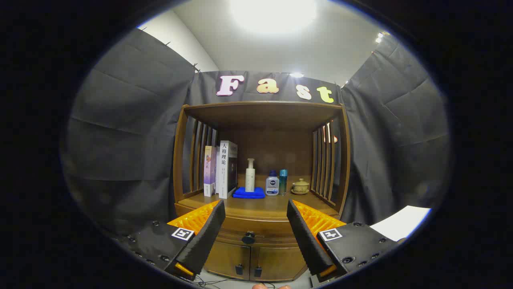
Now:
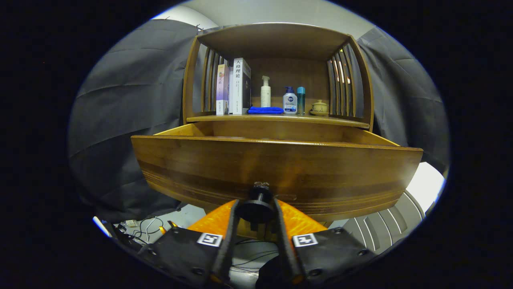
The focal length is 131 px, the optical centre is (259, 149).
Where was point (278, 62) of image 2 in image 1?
[265, 135]
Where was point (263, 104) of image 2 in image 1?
[247, 186]
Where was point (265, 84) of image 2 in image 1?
[250, 166]
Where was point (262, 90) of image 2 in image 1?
[247, 173]
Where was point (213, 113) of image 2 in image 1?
[201, 192]
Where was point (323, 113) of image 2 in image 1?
[303, 193]
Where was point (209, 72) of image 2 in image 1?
[198, 146]
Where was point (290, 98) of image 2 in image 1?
[272, 182]
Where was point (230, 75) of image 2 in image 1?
[217, 157]
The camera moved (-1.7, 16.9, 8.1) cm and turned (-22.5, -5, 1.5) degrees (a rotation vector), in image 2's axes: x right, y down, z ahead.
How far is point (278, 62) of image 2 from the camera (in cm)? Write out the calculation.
Same point in image 1: (265, 135)
Lens distortion: too large to triangulate
Depth by eye ≈ 52.9 cm
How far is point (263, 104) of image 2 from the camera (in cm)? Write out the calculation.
Same point in image 1: (247, 186)
Lens distortion: too large to triangulate
Depth by eye ≈ 52.3 cm
